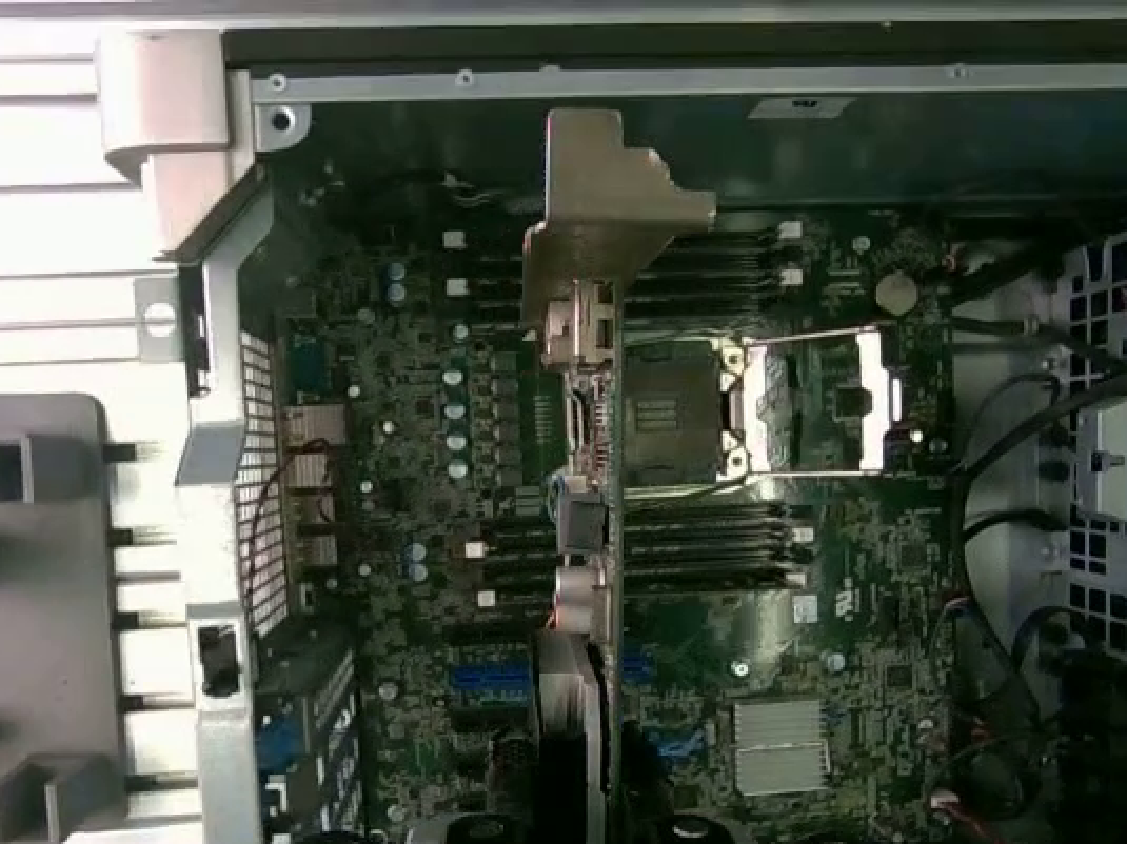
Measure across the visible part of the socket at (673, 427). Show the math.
Real span: about 6.5 cm
Opposite edges: (673, 342), (673, 485)
Apparent span = 485 - 342 = 143 px
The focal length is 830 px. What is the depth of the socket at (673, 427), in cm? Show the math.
Depth = focal length * real span / apparent span = 830 * 6.5 / 143 = 37.7 cm
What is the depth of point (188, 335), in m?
0.236
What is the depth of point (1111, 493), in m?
0.314
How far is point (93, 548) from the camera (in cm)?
38.5
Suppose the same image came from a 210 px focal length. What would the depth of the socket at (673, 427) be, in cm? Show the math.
Depth = focal length * real span / apparent span = 210 * 6.5 / 143 = 9.5 cm
